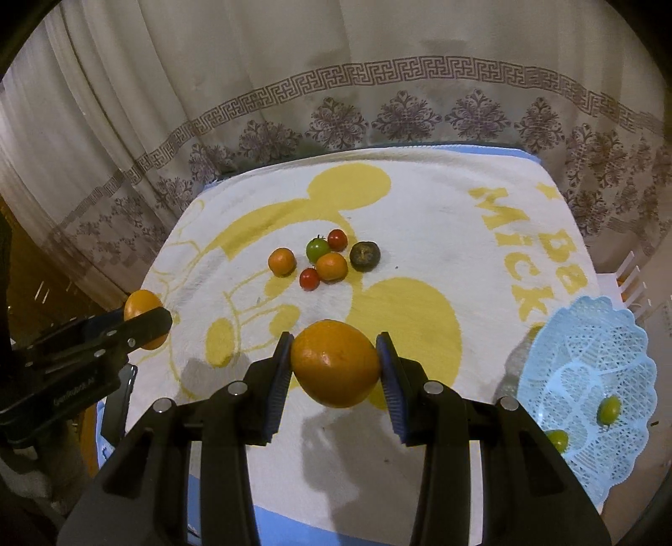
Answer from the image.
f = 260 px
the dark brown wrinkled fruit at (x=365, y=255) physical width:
39 mm.
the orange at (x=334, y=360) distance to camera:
98 mm.
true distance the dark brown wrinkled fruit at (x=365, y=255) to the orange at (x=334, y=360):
230 mm.
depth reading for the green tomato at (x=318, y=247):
338 mm.
